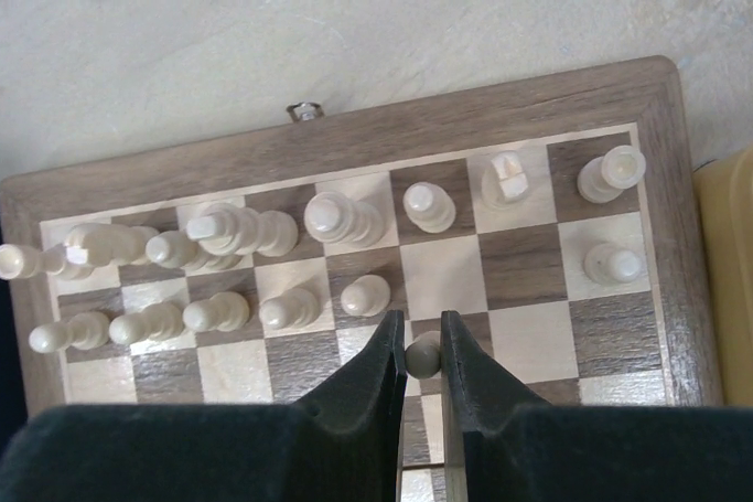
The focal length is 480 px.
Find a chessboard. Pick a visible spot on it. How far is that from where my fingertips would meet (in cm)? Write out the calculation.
Where the fingertips would meet: at (423, 321), depth ≈ 15.0 cm
Chessboard: at (600, 344), depth ≈ 18.2 cm
Ahead = object depth − fingertip depth = 18.2 − 15.0 = 3.2 cm
Right of the fingertips ≈ 6.7 cm
Down from the fingertips ≈ 1.2 cm
Distance = √(ahead² + right² + down²) = √(3.2² + 6.7² + 1.2²) = 7.5 cm
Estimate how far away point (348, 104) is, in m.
0.215
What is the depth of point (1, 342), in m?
0.209
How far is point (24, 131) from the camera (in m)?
0.234
